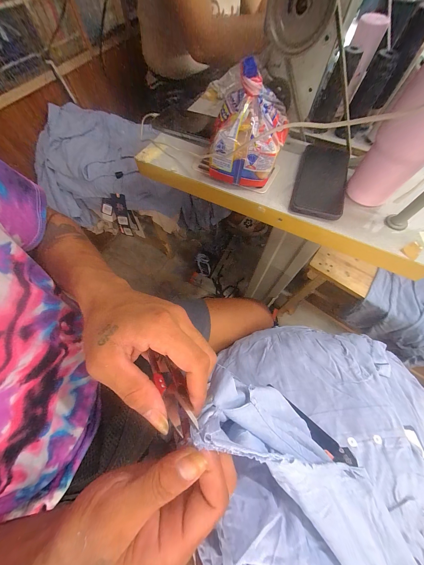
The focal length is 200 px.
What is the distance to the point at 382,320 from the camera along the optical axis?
561 millimetres

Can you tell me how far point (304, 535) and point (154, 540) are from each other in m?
0.192

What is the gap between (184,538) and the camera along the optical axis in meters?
0.128

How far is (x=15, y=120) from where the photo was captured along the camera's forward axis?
0.606 meters

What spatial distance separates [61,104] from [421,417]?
3.909ft

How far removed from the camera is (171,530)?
0.131 metres

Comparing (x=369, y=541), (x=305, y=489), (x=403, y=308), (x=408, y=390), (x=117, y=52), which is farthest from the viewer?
(x=117, y=52)

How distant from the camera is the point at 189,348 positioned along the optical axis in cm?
15.8

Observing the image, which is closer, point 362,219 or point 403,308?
point 362,219

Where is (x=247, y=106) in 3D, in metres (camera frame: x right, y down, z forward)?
(0.050, -0.245, 0.276)

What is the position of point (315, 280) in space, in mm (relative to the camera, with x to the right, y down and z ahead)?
(331, -6, 632)

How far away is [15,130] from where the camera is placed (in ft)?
2.011

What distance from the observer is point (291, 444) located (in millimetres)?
247

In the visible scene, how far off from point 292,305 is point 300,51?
0.736m

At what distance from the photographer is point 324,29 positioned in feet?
0.935

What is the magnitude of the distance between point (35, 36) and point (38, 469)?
998 mm

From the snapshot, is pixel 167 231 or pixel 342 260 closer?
pixel 342 260

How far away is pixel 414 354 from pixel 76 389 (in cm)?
79.6

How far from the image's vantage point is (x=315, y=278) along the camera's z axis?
0.628m

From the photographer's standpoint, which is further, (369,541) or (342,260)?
(342,260)

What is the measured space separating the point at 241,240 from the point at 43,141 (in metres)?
0.882

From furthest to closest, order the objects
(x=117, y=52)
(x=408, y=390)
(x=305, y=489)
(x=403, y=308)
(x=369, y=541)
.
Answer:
(x=117, y=52)
(x=403, y=308)
(x=408, y=390)
(x=369, y=541)
(x=305, y=489)

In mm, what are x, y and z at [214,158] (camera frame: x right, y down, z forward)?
(4, -203, 323)
